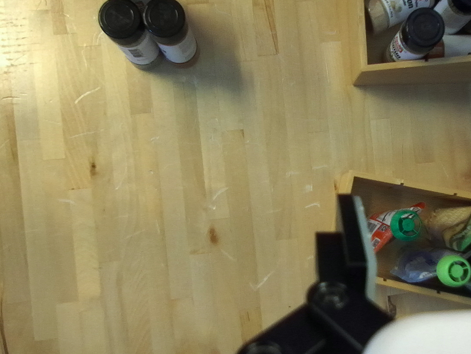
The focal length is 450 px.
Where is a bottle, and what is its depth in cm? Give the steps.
Pixel: (120, 16)
Edge pixels: (114, 42), (144, 26)
Size in pixels = sqrt((144 - 114)^2 + (42 - 26)^2) = 34 px
Actual size ≈ 3.6 cm
Depth = focal length * actual size / size in pixels = 450 * 3.6 / 34 = 47.6 cm
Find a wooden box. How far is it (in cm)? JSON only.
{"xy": [388, 194], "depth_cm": 60.6}
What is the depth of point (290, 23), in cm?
60.4
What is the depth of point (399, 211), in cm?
57.4
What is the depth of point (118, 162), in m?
0.581
